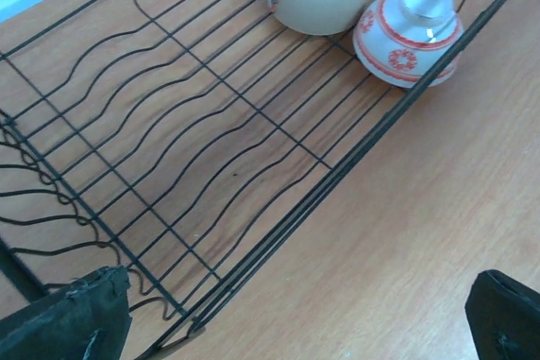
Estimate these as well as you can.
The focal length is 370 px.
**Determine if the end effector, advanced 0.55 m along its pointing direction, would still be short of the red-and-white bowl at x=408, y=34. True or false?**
False.

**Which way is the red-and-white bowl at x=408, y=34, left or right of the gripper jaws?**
right

